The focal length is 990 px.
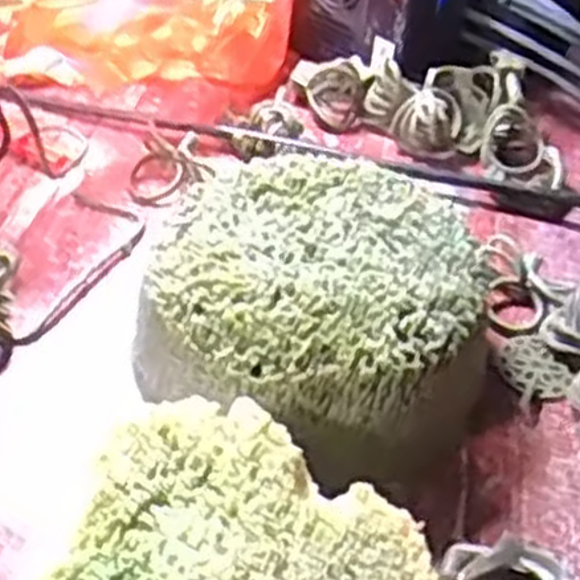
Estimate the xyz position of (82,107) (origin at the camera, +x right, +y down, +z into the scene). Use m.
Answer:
(-0.087, -0.077, 0.414)

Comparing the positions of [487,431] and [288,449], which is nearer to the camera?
[288,449]

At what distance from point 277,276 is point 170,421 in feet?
0.194

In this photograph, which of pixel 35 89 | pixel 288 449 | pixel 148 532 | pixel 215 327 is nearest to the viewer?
pixel 148 532

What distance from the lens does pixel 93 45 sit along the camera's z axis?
35.4cm

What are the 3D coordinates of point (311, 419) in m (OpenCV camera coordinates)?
(0.006, 0.036, 0.274)

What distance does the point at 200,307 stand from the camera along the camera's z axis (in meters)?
0.282

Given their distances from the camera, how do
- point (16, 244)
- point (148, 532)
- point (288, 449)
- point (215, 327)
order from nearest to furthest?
1. point (148, 532)
2. point (288, 449)
3. point (215, 327)
4. point (16, 244)

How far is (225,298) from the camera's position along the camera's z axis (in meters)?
0.281

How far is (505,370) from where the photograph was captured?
0.327 metres

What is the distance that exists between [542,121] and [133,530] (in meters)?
0.289

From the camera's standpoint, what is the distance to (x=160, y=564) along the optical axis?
223 millimetres

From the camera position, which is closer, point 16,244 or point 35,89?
point 16,244

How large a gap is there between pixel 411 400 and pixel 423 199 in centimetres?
7.5

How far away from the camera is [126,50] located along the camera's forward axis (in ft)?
1.223

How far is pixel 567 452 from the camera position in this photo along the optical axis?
0.303 metres

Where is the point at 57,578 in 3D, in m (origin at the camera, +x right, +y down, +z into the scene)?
(-0.051, 0.063, 0.218)

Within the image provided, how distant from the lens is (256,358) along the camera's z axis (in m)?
0.272

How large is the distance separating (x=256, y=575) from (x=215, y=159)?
0.714ft

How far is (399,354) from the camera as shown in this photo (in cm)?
27.3

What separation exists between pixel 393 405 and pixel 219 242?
0.073 metres

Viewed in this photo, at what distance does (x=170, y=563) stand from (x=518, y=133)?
24.8cm

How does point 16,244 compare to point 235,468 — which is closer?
point 235,468
